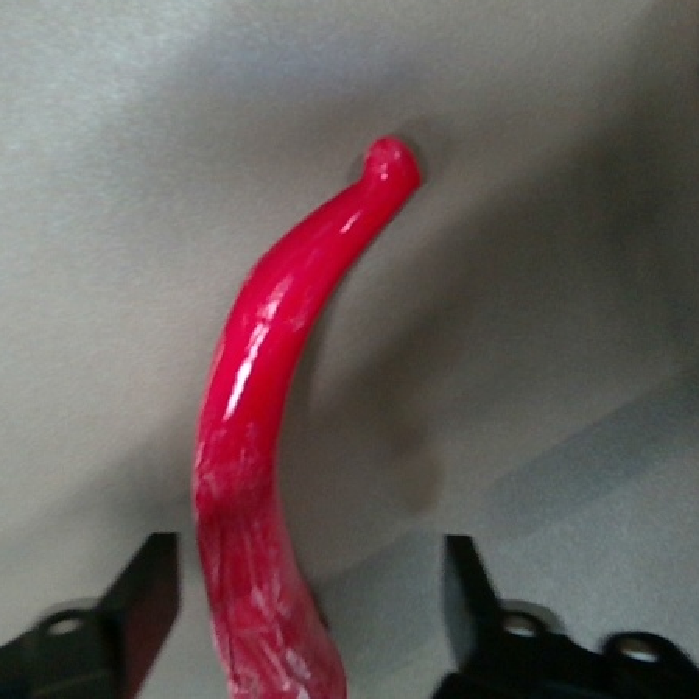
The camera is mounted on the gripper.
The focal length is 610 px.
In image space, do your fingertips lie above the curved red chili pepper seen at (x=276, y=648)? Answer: Yes.
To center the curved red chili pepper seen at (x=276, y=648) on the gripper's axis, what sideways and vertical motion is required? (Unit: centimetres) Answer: Needs 0.7 cm left and 1.0 cm down to point at the curved red chili pepper seen at (x=276, y=648).
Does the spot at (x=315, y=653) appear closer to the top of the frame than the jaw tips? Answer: No.
